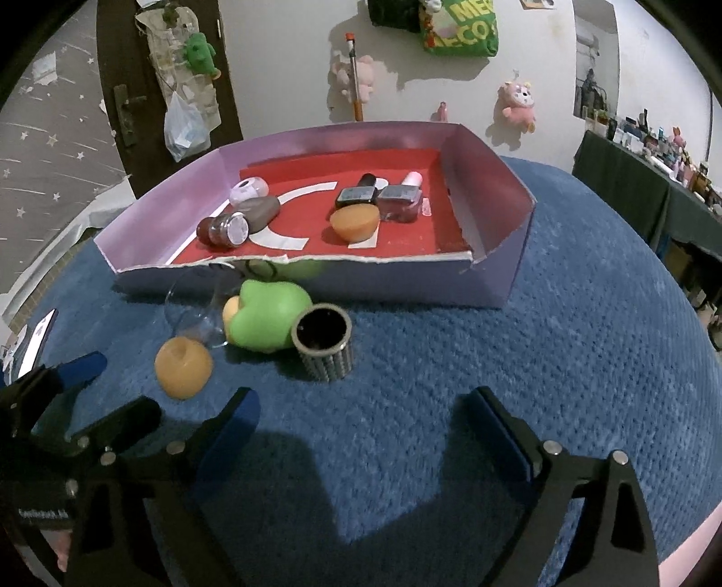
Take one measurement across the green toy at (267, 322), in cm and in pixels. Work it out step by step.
Physical size ≈ 3.5 cm
Edge pixels: (258, 351), (281, 281)
Apparent size = √((281 - 258)² + (351 - 281)²) = 74 px
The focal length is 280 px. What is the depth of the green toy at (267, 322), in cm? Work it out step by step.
Depth = focal length × physical size / apparent size = 280 × 3.5 / 74 = 13.2 cm
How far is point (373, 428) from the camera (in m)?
0.112
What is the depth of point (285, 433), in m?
0.113
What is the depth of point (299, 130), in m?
0.271
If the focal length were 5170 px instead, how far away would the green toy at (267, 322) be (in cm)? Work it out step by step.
Depth = focal length × physical size / apparent size = 5170 × 3.5 / 74 = 244.5 cm
